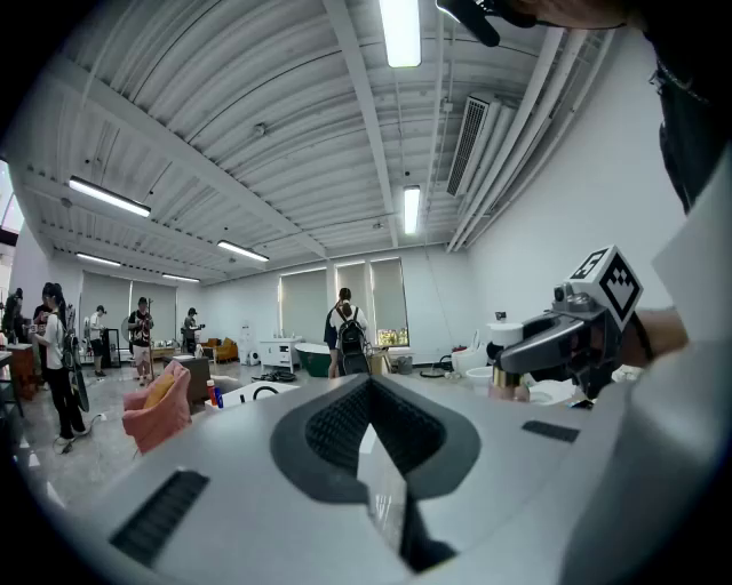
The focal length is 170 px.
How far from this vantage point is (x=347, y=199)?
226.5 cm

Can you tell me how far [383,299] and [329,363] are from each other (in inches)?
71.45

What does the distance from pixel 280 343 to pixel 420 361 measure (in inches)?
126.57

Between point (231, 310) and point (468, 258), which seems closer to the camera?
point (468, 258)

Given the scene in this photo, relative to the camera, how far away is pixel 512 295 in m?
2.030

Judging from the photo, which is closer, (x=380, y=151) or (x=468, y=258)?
(x=380, y=151)

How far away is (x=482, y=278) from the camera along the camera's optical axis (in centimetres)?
298.5

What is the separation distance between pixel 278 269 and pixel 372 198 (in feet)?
11.071

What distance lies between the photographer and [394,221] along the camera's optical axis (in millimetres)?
2611

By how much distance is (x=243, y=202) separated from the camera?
170.7cm

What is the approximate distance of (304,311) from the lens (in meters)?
4.283

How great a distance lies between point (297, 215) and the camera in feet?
8.241

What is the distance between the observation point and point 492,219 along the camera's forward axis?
2160 millimetres

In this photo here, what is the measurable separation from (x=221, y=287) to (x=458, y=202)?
6.839m

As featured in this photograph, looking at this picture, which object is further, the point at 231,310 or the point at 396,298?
the point at 231,310

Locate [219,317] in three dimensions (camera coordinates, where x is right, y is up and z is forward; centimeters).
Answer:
(-478.7, -82.1, 466.7)

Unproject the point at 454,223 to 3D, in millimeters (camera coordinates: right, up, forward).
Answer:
(1770, 1360, 3042)

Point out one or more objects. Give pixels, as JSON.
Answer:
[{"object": "bottle", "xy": [504, 335]}]
